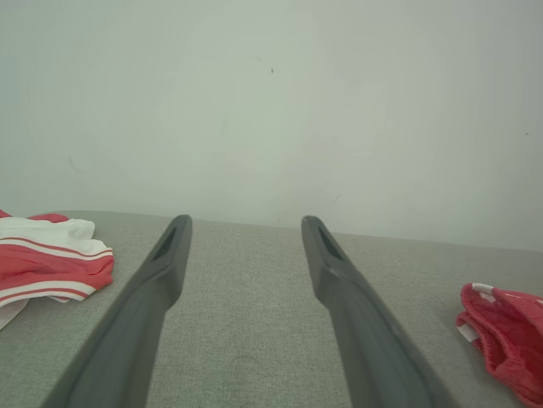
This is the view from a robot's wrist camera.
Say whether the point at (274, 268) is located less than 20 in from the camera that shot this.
yep
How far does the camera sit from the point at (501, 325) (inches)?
The depth is 10.0 in.
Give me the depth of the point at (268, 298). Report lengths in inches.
About 11.4 in.
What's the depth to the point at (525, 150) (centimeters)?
64.3 cm, roughly.
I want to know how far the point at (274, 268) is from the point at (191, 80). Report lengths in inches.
Best guess: 15.2 in.
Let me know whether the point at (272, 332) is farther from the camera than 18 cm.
yep
